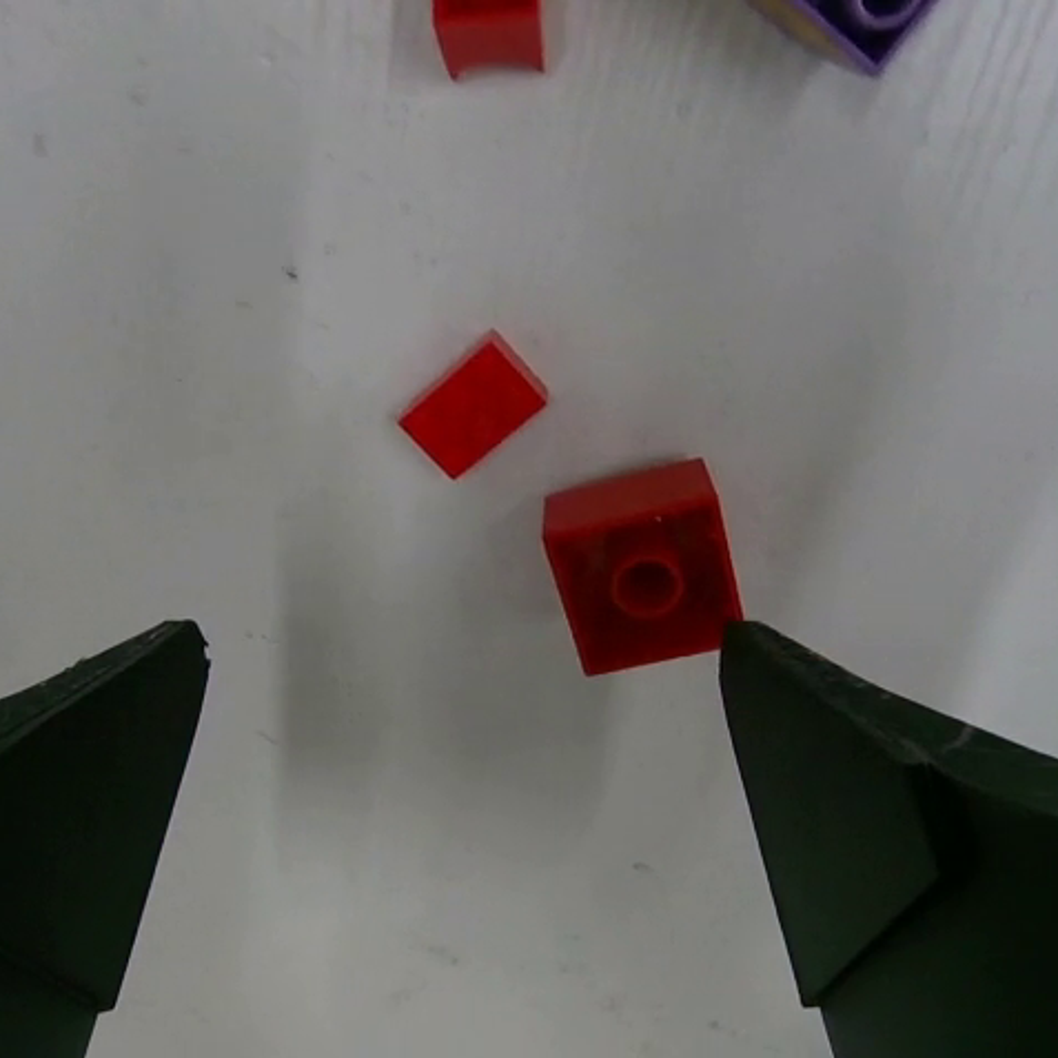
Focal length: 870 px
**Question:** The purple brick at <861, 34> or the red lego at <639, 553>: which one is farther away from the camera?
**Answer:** The red lego.

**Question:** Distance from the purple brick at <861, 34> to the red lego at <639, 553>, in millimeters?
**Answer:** About 85 millimeters.

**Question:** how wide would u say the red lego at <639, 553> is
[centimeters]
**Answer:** About 3.1 centimeters.

